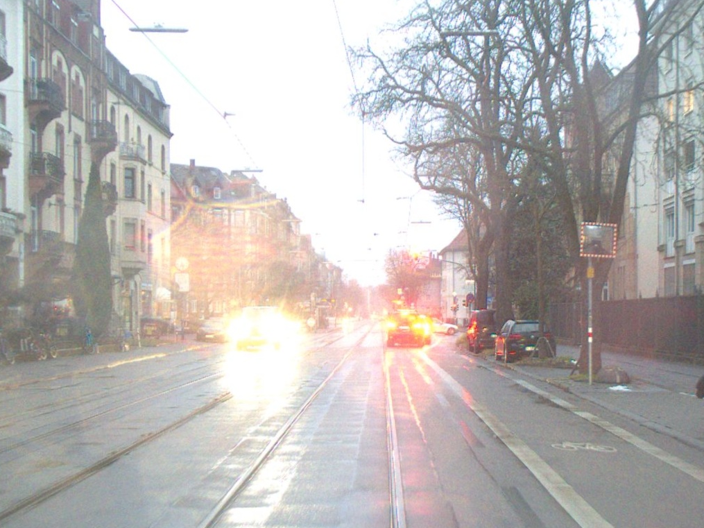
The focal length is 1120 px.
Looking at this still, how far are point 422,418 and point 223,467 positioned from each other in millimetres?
5963

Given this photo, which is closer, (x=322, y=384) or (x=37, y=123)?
(x=322, y=384)

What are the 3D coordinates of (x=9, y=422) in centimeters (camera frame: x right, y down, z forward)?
(-504, 224, 1669)

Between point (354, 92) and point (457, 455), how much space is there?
1256 inches

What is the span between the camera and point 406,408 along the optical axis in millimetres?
17904

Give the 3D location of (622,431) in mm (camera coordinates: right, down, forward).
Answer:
(3735, 2210, 15240)

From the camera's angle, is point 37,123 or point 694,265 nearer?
point 694,265

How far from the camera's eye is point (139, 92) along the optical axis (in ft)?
265

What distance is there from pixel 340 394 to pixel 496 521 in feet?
43.1

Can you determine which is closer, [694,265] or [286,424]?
[286,424]

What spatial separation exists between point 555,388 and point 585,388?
0.76 metres

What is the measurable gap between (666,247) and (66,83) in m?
33.1

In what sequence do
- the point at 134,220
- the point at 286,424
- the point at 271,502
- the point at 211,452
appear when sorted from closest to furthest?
the point at 271,502
the point at 211,452
the point at 286,424
the point at 134,220

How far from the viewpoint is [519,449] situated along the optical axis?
1293cm

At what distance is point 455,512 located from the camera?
8850mm

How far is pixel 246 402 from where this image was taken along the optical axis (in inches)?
776

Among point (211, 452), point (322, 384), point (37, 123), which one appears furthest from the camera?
point (37, 123)

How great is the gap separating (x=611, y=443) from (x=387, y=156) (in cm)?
3372

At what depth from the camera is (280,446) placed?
43.5 feet

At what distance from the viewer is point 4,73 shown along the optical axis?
4887 centimetres

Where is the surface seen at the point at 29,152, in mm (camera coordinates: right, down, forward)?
(-15472, -5045, 54968)

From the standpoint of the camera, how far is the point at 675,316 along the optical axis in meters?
34.9

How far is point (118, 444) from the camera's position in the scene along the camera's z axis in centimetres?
1363
